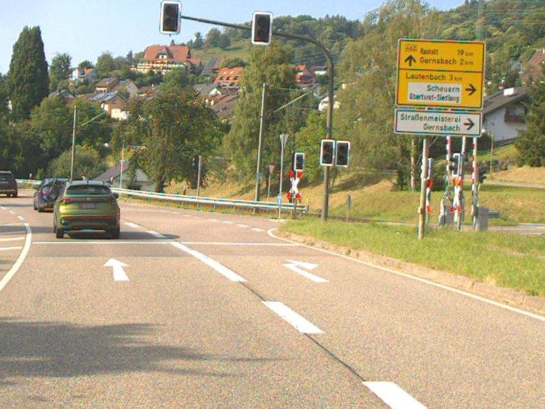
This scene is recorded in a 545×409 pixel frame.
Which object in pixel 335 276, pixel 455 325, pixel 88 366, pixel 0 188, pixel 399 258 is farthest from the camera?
pixel 0 188

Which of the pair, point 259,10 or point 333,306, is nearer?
point 333,306

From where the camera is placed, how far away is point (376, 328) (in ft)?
39.9

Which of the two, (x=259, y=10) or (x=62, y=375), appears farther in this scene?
(x=259, y=10)

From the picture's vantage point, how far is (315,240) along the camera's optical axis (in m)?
28.9

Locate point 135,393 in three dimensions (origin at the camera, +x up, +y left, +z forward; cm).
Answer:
(-130, 99, 808)

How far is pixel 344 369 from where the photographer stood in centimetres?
936

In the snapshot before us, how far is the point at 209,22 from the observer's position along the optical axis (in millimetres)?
35494

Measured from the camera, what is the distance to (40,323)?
11.8 m

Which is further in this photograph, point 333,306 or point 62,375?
point 333,306

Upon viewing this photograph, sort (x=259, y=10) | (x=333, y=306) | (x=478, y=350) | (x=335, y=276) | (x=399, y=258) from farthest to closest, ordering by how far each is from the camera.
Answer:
(x=259, y=10) → (x=399, y=258) → (x=335, y=276) → (x=333, y=306) → (x=478, y=350)

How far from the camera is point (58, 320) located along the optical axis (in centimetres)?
1222

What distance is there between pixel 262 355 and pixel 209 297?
4839mm

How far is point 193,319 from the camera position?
12577 millimetres

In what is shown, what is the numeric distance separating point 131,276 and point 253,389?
31.6ft

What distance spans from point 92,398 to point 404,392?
7.63 ft

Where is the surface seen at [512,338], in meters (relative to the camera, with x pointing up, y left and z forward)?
(-1.28, -2.40, 11.56)

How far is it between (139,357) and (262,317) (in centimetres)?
332

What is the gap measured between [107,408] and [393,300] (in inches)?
317

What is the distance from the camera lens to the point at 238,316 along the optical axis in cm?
1279

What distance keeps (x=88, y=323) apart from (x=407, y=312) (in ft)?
13.2

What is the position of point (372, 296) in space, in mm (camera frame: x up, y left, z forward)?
(-1183, -1344, 15474)

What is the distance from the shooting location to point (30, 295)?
47.7 feet
